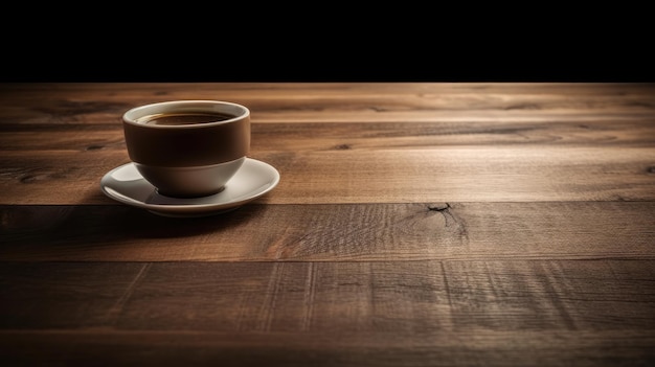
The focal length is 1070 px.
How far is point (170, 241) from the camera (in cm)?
75.8
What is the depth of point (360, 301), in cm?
67.3
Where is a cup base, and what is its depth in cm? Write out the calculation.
Position in the image: (189, 178)
Endpoints: (143, 178), (235, 173)
Span in the image = √((235 - 143)² + (178 - 173)²) = 92 px
Actual span ≈ 7.0 cm
Depth = focal length · actual span / span in the image = 1070 · 7.0 / 92 = 81.4 cm
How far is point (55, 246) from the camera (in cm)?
75.1
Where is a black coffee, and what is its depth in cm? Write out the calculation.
Position in the image: (183, 118)
Endpoints: (136, 120), (233, 116)
Span in the image = √((233 - 136)² + (120 - 116)²) = 97 px
Actual span ≈ 7.7 cm
Depth = focal length · actual span / span in the image = 1070 · 7.7 / 97 = 84.9 cm
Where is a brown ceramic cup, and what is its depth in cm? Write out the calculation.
Position in the image: (187, 144)
Endpoints: (126, 144), (249, 143)
Span in the image = √((249 - 126)² + (144 - 143)²) = 123 px
Actual span ≈ 9.3 cm
Depth = focal length · actual span / span in the image = 1070 · 9.3 / 123 = 80.9 cm
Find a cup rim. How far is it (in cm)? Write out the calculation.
Position in the image: (182, 108)
Endpoints: (122, 115), (249, 110)
Span in the image = √((249 - 122)² + (115 - 110)²) = 127 px
Actual span ≈ 10.0 cm
Depth = focal length · actual span / span in the image = 1070 · 10.0 / 127 = 84.3 cm
